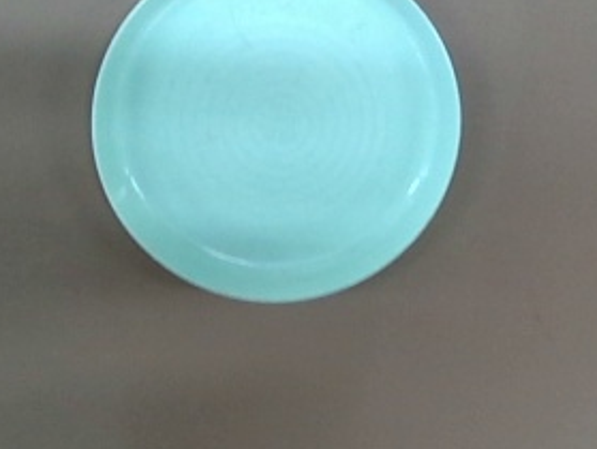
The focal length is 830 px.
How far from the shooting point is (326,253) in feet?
1.501

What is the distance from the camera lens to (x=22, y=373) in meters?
0.465

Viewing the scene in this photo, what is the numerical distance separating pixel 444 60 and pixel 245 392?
0.718 ft

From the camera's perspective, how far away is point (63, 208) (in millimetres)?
438

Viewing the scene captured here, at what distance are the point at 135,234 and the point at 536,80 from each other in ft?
0.748

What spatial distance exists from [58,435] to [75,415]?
0.051 feet

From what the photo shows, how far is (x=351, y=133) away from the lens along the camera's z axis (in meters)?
0.439

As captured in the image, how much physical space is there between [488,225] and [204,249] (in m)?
0.160

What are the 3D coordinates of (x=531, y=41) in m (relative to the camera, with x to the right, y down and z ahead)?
(0.125, -0.098, 0.434)

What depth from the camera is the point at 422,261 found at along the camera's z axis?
1.542 feet

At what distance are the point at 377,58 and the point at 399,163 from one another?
0.058 metres

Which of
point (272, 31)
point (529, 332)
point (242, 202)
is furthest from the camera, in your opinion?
point (529, 332)

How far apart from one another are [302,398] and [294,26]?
21.4 cm

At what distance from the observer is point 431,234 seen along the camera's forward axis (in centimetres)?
46.5

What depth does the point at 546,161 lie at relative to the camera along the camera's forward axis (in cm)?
45.7

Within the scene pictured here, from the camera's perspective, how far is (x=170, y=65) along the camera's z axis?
16.43 inches

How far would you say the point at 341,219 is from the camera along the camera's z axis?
0.454 metres

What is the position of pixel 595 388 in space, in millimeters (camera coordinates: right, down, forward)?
(186, 102, 510)

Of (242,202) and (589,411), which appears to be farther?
(589,411)

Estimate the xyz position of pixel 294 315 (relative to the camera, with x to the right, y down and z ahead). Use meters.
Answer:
(-0.002, 0.051, 0.472)

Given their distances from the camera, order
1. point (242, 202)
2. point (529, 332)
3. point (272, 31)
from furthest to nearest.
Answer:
1. point (529, 332)
2. point (242, 202)
3. point (272, 31)

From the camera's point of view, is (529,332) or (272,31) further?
(529,332)
